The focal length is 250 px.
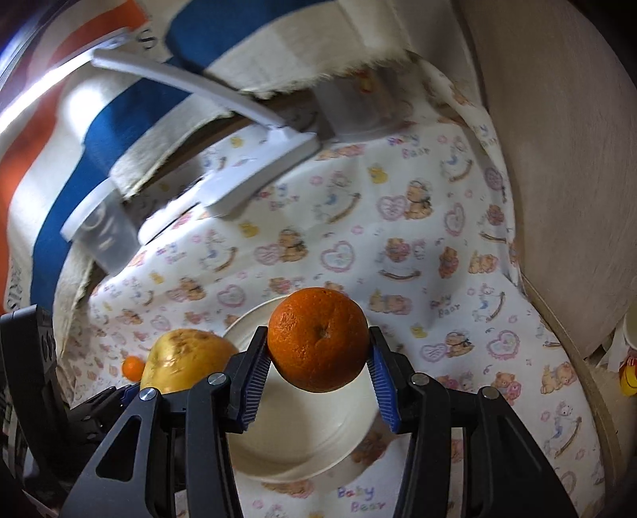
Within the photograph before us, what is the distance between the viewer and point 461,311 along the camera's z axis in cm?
23.1

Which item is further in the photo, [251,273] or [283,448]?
[251,273]

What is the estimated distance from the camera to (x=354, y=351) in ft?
0.324

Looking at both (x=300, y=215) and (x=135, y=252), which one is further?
(x=135, y=252)

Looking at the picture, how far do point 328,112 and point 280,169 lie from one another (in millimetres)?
78

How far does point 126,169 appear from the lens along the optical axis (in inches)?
7.69

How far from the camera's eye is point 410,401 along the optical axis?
0.070 metres

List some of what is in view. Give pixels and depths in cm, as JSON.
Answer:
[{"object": "yellow fruit", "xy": [187, 359], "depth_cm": 13.6}]

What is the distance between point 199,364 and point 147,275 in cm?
17.0

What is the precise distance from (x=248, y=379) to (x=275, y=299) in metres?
0.197

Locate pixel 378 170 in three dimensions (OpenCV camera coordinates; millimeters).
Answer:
(54, -88, 203)

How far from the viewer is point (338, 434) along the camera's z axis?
165mm

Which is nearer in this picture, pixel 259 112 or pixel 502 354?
pixel 502 354

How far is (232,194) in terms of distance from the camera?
193 millimetres

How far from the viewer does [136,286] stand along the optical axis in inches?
9.60

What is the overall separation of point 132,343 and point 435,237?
18.43 inches

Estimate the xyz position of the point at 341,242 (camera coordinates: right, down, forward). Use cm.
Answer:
(2.3, -2.6, 24.1)

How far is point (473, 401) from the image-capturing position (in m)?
0.065
